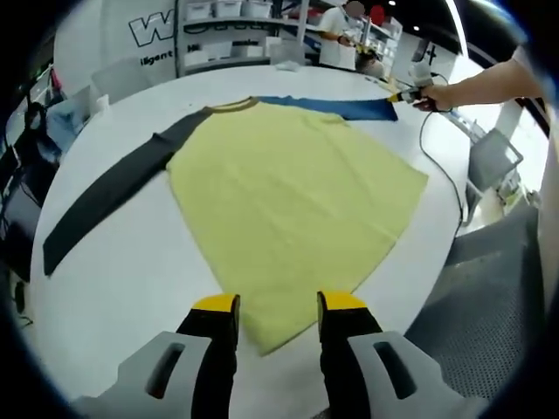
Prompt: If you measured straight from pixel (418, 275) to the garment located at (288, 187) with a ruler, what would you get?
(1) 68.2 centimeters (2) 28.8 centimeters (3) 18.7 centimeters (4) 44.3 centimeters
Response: 3

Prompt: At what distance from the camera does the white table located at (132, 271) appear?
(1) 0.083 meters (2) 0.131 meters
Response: 2

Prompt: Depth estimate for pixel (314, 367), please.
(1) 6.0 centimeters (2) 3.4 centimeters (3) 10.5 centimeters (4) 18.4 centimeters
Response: 3

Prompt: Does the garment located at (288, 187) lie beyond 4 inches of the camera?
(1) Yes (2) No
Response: 1

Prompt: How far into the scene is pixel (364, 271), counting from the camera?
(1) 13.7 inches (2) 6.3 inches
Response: 2

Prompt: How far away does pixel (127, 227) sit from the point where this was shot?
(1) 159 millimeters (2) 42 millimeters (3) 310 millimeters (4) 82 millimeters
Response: 1

